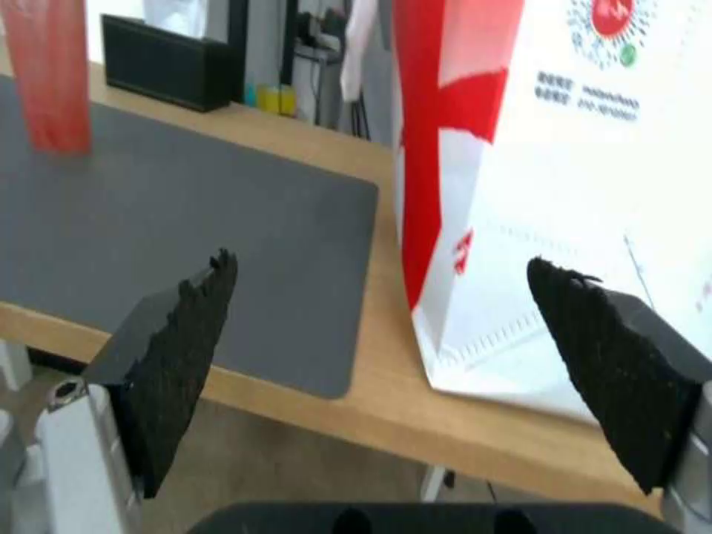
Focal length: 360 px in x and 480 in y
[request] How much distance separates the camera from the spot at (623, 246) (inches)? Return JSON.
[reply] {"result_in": 8.2}
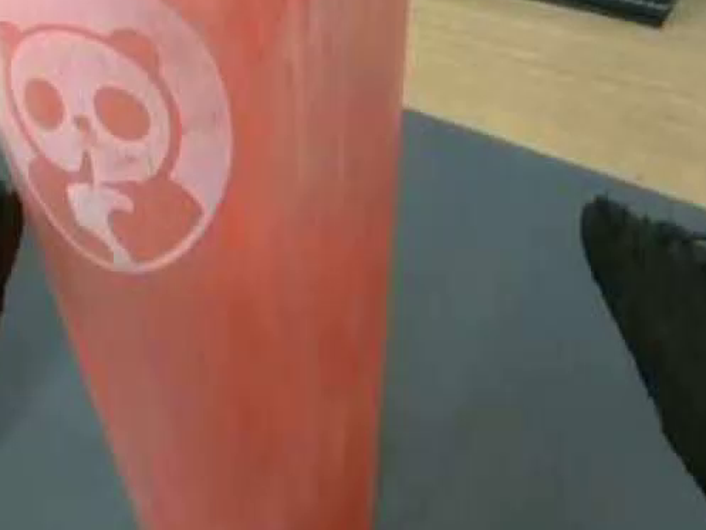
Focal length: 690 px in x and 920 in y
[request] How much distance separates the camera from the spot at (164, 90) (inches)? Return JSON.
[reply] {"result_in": 3.2}
